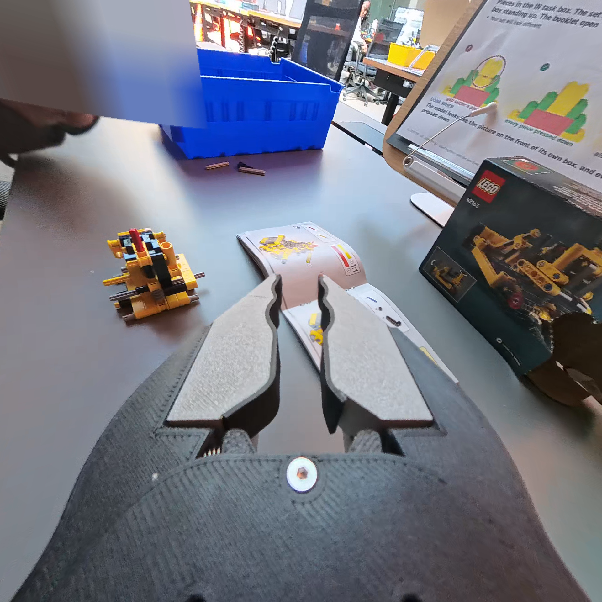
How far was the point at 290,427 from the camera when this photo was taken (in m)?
0.16

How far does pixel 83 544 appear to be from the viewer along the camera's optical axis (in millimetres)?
44

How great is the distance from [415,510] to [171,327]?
19.7 centimetres

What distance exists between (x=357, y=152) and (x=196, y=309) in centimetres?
49.2

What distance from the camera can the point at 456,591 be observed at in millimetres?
37

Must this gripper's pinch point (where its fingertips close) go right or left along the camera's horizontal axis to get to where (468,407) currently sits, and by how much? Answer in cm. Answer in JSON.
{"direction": "right", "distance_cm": 4.5}

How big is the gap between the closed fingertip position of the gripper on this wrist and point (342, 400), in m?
0.09

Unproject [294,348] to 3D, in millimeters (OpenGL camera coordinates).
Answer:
(-5, -38, -203)

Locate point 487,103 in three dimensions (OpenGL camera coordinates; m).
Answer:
(0.206, 0.217, -0.279)

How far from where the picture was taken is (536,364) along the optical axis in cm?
19.8

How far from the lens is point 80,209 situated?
276 mm

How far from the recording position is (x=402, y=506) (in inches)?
1.80

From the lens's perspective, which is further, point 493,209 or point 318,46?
point 318,46

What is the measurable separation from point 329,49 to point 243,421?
1.81 meters

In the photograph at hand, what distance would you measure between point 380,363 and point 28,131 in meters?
0.46

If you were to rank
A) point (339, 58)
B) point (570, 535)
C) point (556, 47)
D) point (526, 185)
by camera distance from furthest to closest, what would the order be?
1. point (339, 58)
2. point (556, 47)
3. point (526, 185)
4. point (570, 535)

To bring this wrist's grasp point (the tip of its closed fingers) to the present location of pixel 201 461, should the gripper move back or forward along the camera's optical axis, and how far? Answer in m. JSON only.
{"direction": "back", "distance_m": 0.101}

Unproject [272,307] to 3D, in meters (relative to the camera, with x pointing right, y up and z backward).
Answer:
(-0.012, -0.003, -0.106)

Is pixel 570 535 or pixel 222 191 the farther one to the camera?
pixel 222 191

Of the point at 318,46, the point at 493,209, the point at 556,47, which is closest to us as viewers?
the point at 493,209

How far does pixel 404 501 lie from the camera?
4.6 cm

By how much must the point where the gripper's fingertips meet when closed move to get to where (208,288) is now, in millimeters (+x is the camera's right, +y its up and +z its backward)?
(-84, -3, -77)

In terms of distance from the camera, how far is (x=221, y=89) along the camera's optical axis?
1.118 ft

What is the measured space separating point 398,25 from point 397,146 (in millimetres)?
5413

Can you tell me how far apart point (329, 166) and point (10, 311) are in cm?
45.5

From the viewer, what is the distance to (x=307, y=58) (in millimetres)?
1423

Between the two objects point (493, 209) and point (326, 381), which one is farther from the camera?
point (493, 209)
